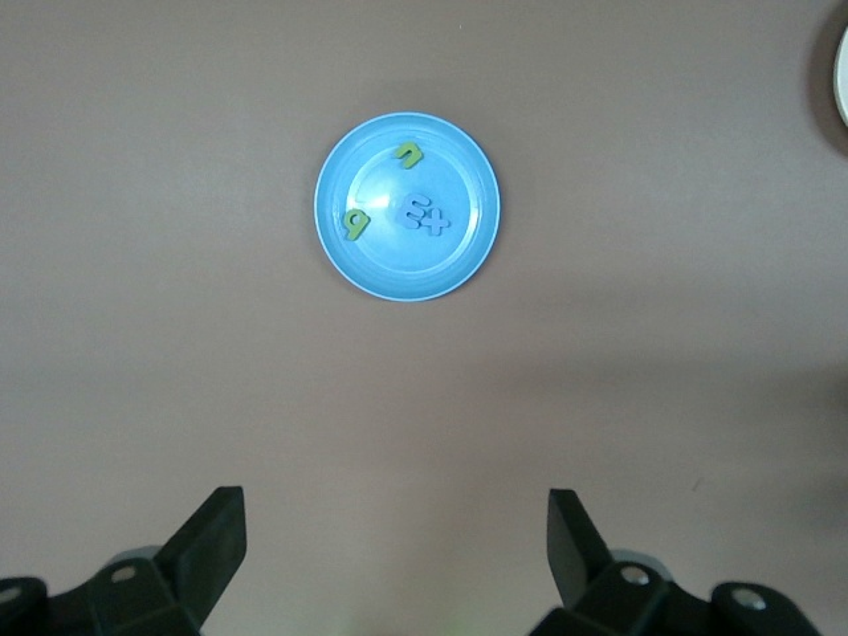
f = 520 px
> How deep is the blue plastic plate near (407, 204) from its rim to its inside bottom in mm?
~18mm
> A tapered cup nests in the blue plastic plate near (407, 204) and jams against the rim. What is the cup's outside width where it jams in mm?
~187mm
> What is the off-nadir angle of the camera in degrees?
~9 degrees
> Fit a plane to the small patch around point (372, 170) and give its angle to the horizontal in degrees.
~6 degrees
